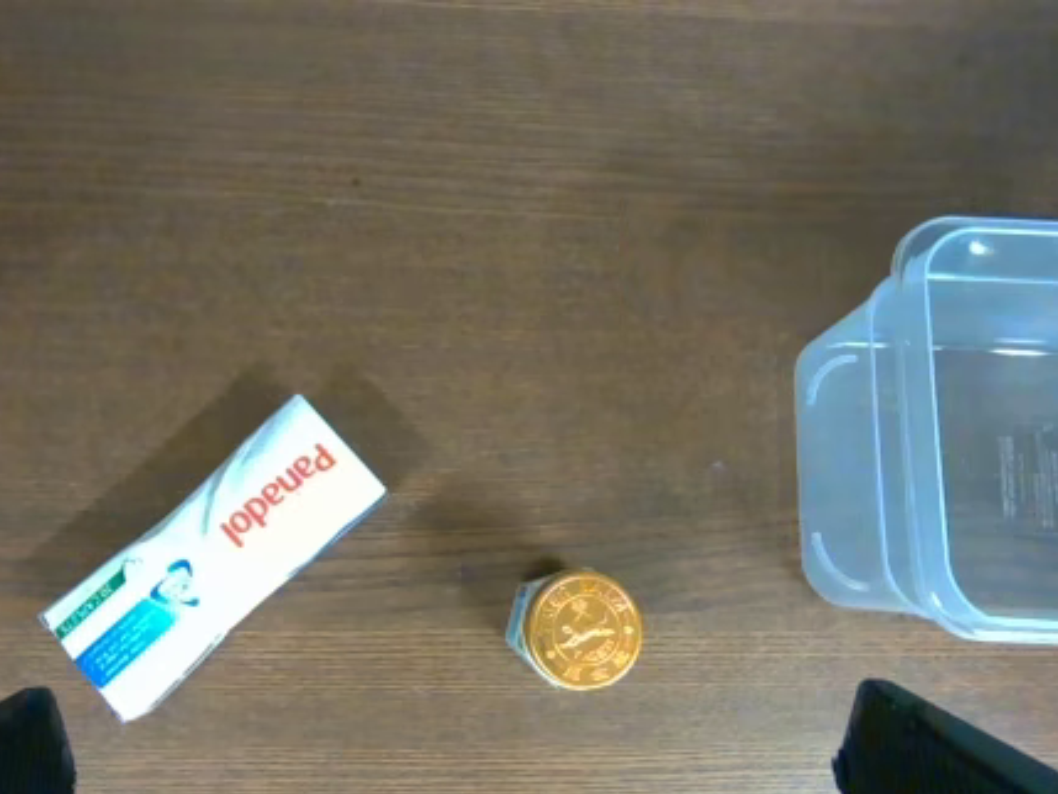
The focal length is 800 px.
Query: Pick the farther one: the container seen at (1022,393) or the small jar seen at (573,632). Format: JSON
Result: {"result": "container"}
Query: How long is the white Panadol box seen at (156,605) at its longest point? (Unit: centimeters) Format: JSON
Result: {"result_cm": 12.0}
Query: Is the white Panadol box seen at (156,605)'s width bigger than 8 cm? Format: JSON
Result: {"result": false}
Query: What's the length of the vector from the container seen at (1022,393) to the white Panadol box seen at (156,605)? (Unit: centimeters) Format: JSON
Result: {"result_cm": 36.8}
